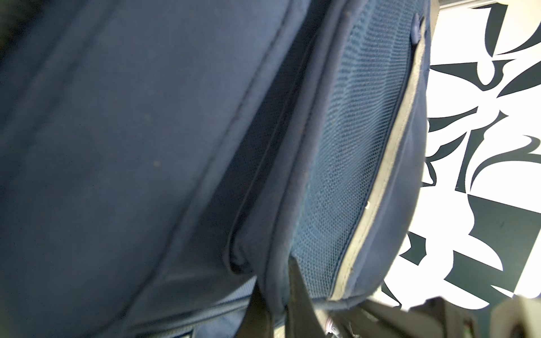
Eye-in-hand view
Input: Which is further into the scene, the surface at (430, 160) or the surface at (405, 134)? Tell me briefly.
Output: The surface at (430, 160) is the farther one.
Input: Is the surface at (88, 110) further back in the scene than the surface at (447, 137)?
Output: No.
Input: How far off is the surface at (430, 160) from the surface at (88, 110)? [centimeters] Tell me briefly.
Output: My estimate is 75.2 cm.
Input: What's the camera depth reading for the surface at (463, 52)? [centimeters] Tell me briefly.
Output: The depth is 51.1 cm.
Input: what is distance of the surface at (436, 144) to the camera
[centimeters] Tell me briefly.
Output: The depth is 57.0 cm.
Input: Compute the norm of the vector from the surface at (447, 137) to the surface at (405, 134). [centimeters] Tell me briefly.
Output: It comes to 58.8 cm.
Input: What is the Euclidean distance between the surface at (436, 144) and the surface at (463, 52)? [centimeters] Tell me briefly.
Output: 23.5 cm
